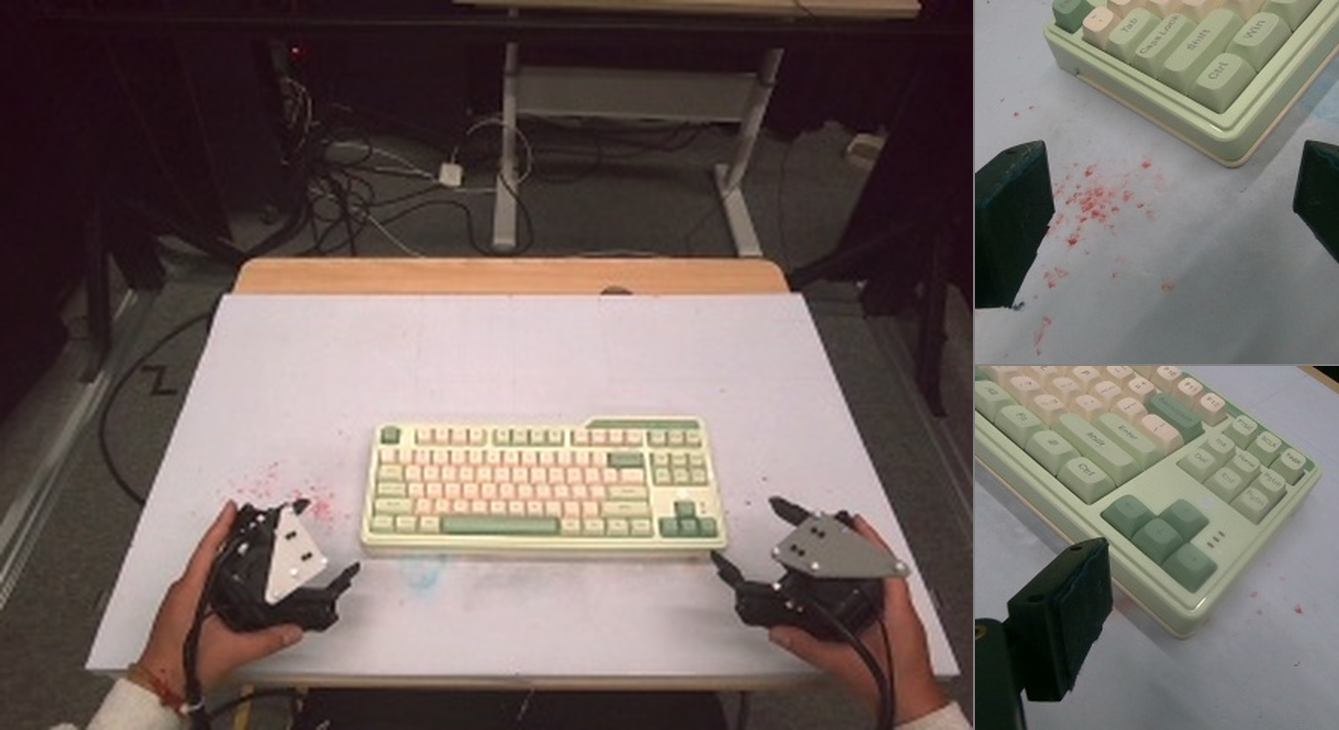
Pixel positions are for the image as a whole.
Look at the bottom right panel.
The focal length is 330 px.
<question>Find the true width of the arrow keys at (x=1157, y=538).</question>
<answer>About 1.7 centimeters.</answer>
